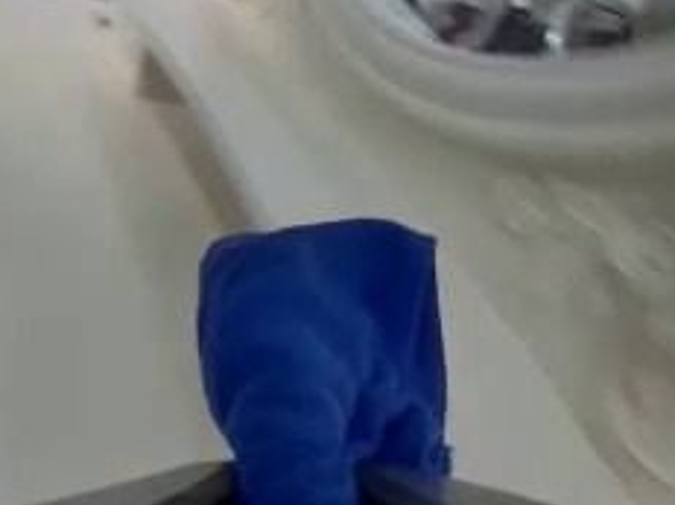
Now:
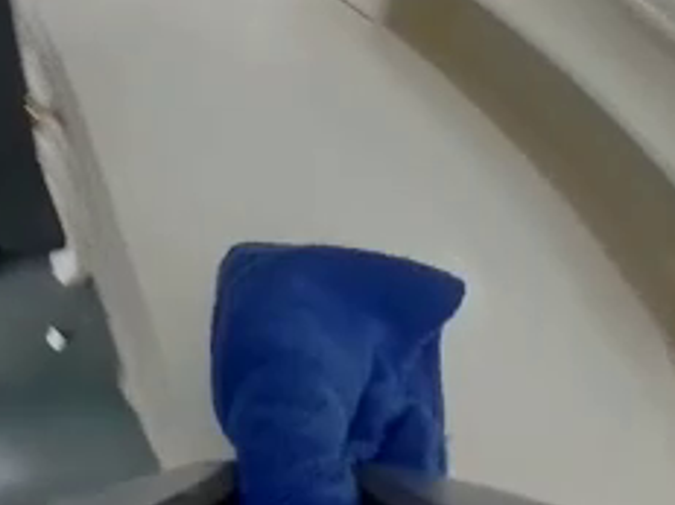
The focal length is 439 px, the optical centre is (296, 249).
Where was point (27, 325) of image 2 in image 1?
out of view
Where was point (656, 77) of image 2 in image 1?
[367, 147]
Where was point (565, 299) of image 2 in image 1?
[176, 390]
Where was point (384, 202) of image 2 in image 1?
[7, 273]
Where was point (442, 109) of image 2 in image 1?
[147, 186]
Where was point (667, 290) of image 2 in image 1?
hidden
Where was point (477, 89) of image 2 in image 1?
[199, 166]
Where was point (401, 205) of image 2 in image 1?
[25, 277]
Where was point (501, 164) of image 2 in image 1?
[182, 243]
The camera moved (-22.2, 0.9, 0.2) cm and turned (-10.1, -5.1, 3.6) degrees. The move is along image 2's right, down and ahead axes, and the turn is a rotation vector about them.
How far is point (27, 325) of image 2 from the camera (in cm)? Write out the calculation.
Match in image 1: out of view, so can't triangulate
Depth ≈ 84.9 cm
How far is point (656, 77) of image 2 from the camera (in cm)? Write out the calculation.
Match in image 1: (367, 147)
Lens distortion: too large to triangulate
Depth ≈ 28.9 cm
